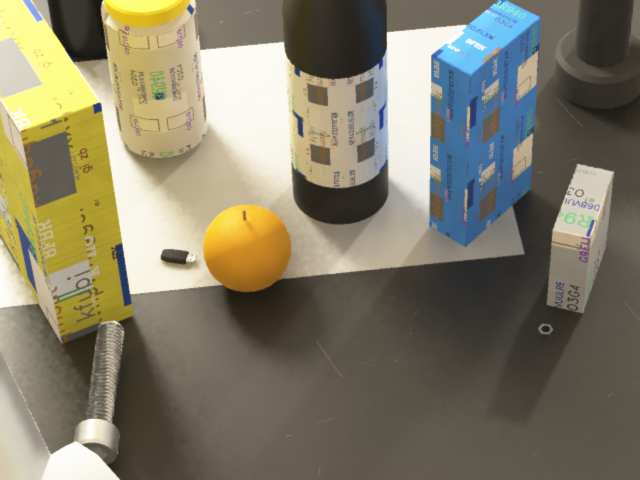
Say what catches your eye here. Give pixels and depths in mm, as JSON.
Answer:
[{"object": "box", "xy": [579, 238], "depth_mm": 1377}]

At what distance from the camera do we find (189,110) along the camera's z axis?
1.532 metres

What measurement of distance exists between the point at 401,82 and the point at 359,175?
0.570 feet

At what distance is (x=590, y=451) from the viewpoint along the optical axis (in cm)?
134.2

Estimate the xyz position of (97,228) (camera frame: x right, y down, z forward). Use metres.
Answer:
(-0.157, -0.008, 1.365)

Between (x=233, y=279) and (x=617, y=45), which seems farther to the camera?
(x=617, y=45)

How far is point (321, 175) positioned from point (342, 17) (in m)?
0.151

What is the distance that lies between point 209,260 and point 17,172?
0.559ft

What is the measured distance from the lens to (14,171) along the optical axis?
1345 millimetres

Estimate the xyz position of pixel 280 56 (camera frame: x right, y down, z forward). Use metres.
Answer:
(-0.034, -0.156, 1.646)

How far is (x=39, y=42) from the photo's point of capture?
1335 millimetres

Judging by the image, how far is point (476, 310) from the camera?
1437mm

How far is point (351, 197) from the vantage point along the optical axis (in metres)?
1.483

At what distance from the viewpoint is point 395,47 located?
1.649 metres

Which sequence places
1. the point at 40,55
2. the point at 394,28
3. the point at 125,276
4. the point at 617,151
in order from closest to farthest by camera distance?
the point at 40,55
the point at 125,276
the point at 617,151
the point at 394,28

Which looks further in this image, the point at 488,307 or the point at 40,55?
the point at 488,307

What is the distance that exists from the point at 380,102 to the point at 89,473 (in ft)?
1.872

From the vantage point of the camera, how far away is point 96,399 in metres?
1.358
